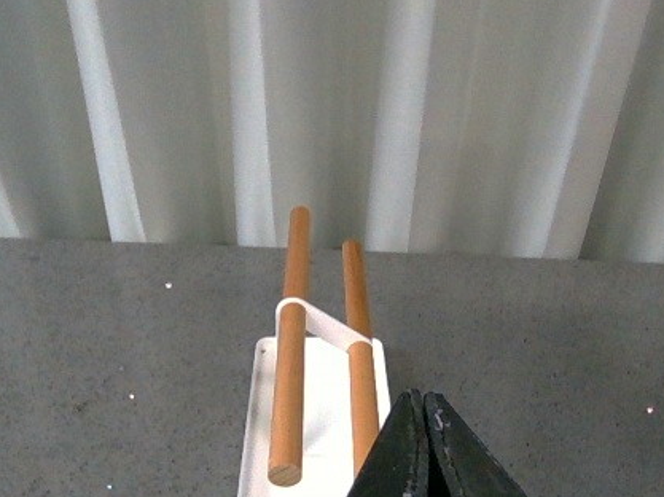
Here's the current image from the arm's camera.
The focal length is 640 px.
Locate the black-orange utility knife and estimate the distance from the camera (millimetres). I don't see a black-orange utility knife.
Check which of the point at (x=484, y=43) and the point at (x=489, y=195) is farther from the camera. The point at (x=489, y=195) is the more distant one.
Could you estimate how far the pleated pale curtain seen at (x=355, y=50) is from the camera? Depth: 621 millimetres.
